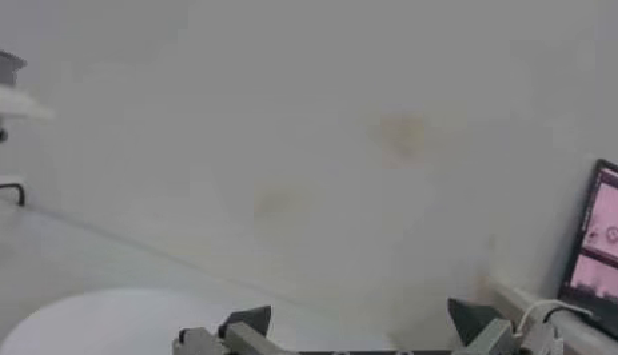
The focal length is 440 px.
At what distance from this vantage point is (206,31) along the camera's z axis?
0.688 m

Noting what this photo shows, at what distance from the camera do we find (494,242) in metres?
0.724

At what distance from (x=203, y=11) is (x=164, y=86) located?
126 mm

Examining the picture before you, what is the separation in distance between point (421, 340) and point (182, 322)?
1.409ft

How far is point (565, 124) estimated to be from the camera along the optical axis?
711 mm

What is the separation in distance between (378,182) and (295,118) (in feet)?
0.545

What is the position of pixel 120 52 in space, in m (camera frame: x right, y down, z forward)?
(-0.280, -0.185, 0.695)

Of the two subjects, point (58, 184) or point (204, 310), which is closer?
point (204, 310)

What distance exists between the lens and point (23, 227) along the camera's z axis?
62.4 cm

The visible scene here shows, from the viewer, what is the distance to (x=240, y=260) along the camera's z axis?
2.342ft

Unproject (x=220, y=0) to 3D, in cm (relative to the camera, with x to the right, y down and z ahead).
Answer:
(-13.0, -26.2, 68.6)

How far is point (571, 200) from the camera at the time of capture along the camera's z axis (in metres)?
0.722

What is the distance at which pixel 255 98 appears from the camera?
695mm

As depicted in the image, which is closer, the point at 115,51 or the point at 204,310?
the point at 204,310

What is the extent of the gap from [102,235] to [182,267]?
134 millimetres

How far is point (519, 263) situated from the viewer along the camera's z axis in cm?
72.8

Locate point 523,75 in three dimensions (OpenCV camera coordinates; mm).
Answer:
(350, -166, 702)

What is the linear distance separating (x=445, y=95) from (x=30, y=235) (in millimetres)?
633

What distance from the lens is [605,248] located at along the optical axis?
69.9 centimetres

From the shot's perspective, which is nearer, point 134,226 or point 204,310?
point 204,310

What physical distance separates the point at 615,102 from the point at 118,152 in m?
0.813
